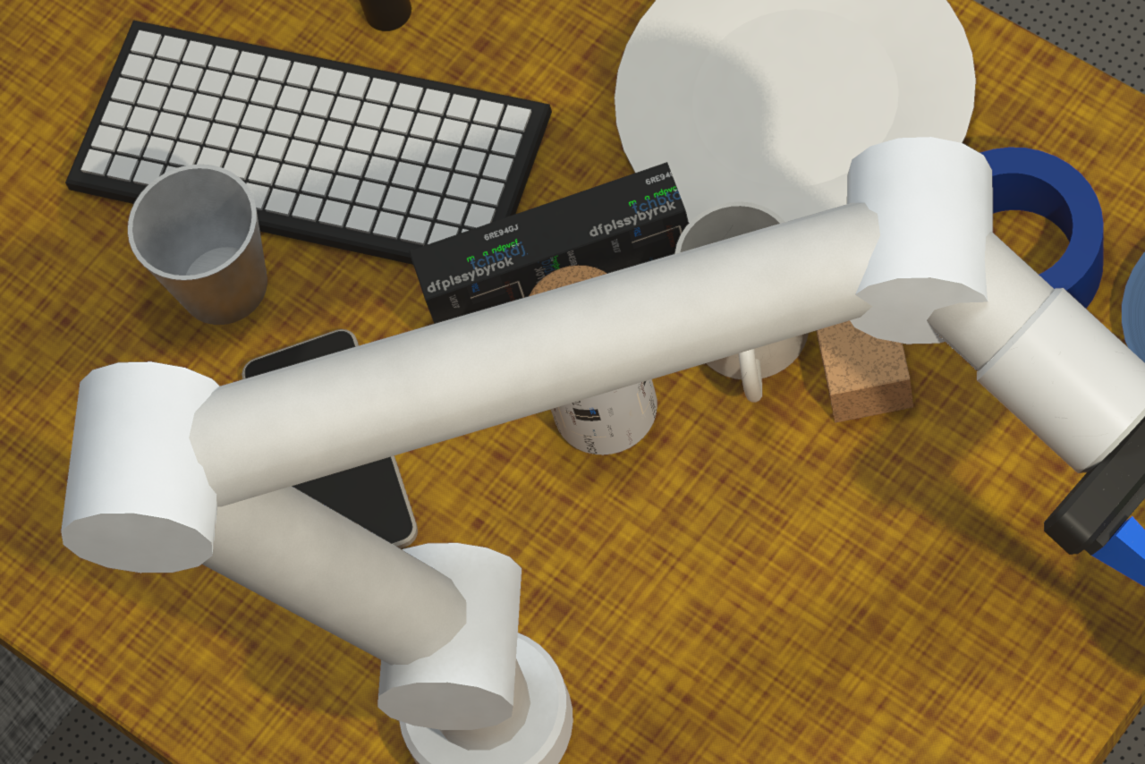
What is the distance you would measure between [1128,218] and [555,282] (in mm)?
385

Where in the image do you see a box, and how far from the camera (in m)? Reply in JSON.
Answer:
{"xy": [553, 243], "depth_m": 2.094}

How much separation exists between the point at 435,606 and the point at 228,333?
39.2 centimetres

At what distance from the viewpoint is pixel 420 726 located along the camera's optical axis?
6.635 ft

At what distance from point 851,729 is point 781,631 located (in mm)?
77

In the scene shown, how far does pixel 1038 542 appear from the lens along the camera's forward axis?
205.6 cm

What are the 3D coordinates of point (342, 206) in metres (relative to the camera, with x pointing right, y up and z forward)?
(-0.150, 0.115, 2.210)

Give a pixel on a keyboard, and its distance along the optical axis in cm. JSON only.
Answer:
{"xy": [311, 140], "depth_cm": 223.8}

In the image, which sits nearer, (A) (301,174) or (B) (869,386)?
(B) (869,386)

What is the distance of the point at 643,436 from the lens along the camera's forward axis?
2117mm

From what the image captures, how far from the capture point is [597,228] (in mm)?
2094

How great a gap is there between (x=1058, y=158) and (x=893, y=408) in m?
0.188

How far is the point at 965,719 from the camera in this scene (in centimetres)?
201.3

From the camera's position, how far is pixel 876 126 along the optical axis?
219.5cm

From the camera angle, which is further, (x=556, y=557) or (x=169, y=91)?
(x=169, y=91)

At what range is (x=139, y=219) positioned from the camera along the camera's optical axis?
7.071 ft

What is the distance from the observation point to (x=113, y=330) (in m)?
2.213

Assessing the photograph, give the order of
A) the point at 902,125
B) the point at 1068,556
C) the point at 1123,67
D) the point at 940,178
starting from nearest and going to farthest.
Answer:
the point at 940,178, the point at 1068,556, the point at 902,125, the point at 1123,67

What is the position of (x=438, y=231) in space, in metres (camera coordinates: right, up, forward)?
(-0.087, 0.098, 2.192)
